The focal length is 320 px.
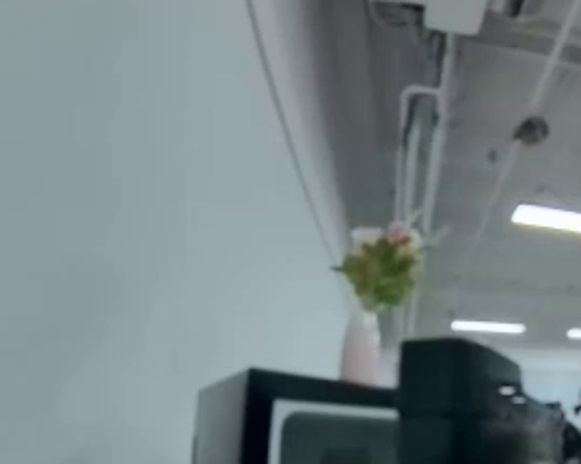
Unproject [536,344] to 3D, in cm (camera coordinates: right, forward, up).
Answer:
(380.2, 391.8, -159.5)

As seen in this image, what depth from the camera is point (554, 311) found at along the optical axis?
3.982 metres

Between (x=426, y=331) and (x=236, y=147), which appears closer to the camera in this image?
(x=236, y=147)

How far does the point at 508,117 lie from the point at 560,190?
1089 millimetres

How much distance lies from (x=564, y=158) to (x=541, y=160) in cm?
23.2

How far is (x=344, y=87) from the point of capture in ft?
7.539

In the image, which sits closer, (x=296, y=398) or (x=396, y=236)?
(x=296, y=398)

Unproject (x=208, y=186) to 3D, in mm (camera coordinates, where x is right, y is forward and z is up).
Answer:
(-191, 851, 108)

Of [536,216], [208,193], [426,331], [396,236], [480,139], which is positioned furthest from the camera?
[426,331]

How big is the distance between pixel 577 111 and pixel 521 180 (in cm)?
93.4

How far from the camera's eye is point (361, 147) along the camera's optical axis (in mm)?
2731

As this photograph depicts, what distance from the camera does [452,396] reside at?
9.4 centimetres

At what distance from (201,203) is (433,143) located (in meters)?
1.504

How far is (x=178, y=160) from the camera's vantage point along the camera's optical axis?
0.740 meters

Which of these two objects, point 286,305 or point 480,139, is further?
point 480,139

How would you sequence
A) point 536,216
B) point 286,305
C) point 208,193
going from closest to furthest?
point 208,193 → point 286,305 → point 536,216

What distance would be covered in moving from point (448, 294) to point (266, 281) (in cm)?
446.6

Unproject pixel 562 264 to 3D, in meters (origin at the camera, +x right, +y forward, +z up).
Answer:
(3.674, 3.518, -0.187)

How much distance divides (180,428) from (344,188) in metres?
2.193

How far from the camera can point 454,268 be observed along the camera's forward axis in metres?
4.531

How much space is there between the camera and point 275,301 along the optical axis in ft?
4.030

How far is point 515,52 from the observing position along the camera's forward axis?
6.298 ft

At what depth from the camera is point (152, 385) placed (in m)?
0.604
